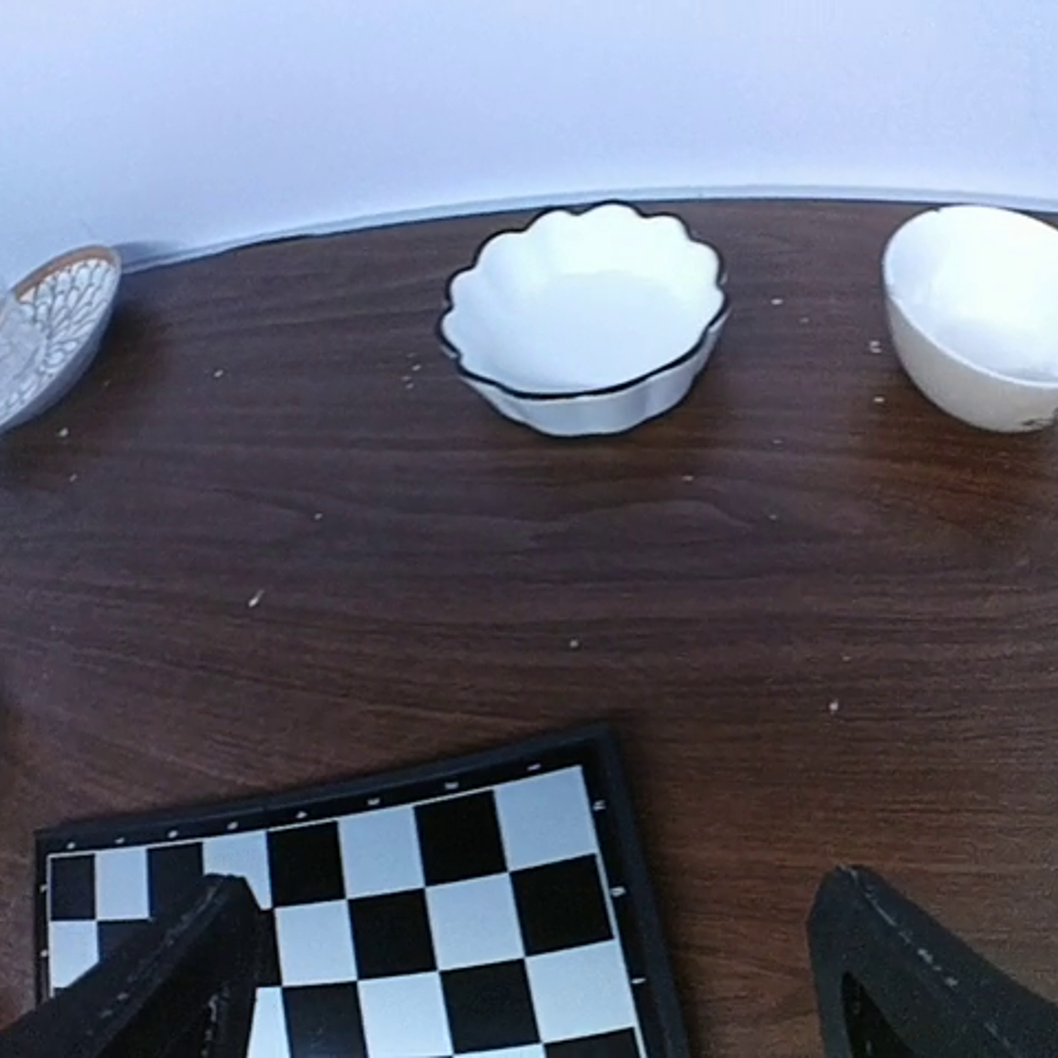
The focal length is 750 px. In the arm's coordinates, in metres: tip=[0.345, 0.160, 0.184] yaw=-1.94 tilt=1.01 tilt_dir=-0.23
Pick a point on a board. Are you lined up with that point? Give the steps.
Board: at (457, 904)
Going straight down, the gripper lands at: (647, 942)
Gap right in the picture ≈ -0.066 m
Gap up in the picture ≈ 0.016 m
Picture right, in the arm's axes = (cos(yaw), sin(yaw)) = (cos(-1.94), sin(-1.94)) = (-0.361, -0.933)
Picture up, in the arm's axes = (-sin(yaw), cos(yaw)) = (0.933, -0.361)
Move = gap right × picture right + gap up × picture up = -0.066 × (-0.361, -0.933) + 0.016 × (0.933, -0.361) = (0.039, 0.056) m
Goal = tip + move = (0.345, 0.160) + (0.039, 0.056) = (0.384, 0.216) m
Distance to move = √(0.039² + 0.056²) = 0.068 m
Lined up (within 0.02 m)? 0.068 ≥ 0.02, so no
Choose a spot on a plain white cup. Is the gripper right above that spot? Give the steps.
Plain white cup: at (1010, 320)
Going straight down, the gripper lands at: (647, 942)
Gap right in the picture ≈ 0.210 m
Gap up in the picture ≈ 0.244 m
Picture right, in the arm's axes = (cos(yaw), sin(yaw)) = (cos(-1.94), sin(-1.94)) = (-0.361, -0.933)
Picture up, in the arm's axes = (-sin(yaw), cos(yaw)) = (0.933, -0.361)
Move = gap right × picture right + gap up × picture up = 0.210 × (-0.361, -0.933) + 0.244 × (0.933, -0.361) = (0.152, -0.284) m
Goal = tip + move = (0.345, 0.160) + (0.152, -0.284) = (0.497, -0.124) m
Distance to move = √(0.152² + (-0.284)²) = 0.322 m
Lined up (within 0.02 m)? 0.322 ≥ 0.02, so no
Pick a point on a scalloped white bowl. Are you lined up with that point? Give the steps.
Scalloped white bowl: at (585, 318)
Going straight down, the gripper lands at: (647, 942)
Gap right in the picture ≈ -0.005 m
Gap up in the picture ≈ 0.296 m
Picture right, in the arm's axes = (cos(yaw), sin(yaw)) = (cos(-1.94), sin(-1.94)) = (-0.361, -0.933)
Picture up, in the arm's axes = (-sin(yaw), cos(yaw)) = (0.933, -0.361)
Move = gap right × picture right + gap up × picture up = -0.005 × (-0.361, -0.933) + 0.296 × (0.933, -0.361) = (0.278, -0.102) m
Goal = tip + move = (0.345, 0.160) + (0.278, -0.102) = (0.623, 0.058) m
Distance to move = √(0.278² + (-0.102)²) = 0.296 m
Lined up (within 0.02 m)? 0.296 ≥ 0.02, so no
